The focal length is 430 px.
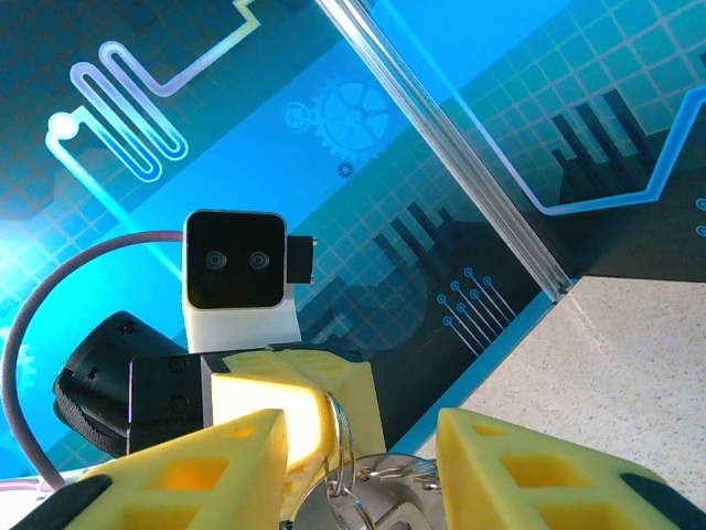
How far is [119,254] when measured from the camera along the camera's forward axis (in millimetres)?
673

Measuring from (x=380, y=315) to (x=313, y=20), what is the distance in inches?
20.64

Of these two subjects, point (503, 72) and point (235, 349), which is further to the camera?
point (503, 72)

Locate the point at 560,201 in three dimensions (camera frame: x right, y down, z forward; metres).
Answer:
(0.331, -0.109, 0.689)

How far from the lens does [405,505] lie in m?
0.127

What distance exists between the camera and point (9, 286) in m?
0.641

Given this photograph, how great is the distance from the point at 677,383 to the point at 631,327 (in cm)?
12.8

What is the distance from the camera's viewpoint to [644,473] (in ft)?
0.208

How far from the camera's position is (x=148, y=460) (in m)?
0.069

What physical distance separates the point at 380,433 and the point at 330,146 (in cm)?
68.0

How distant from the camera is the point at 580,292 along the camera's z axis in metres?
0.749

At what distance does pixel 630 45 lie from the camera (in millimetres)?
438

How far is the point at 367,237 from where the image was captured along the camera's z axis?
77.2 cm

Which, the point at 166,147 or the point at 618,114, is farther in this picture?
the point at 166,147

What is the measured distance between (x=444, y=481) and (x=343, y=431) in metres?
0.027

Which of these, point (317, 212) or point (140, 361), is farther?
point (317, 212)

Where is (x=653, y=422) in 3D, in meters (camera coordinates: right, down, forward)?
(0.327, 0.167, 0.468)
